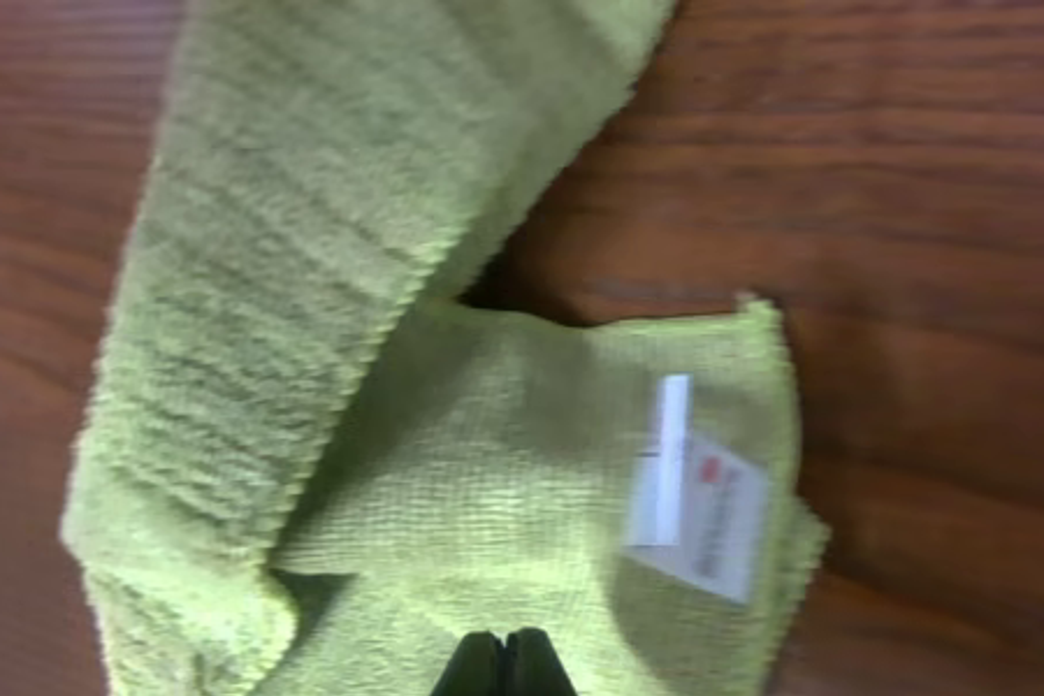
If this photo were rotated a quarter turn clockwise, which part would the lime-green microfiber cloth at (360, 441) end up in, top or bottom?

top

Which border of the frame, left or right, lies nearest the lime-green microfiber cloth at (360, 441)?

left

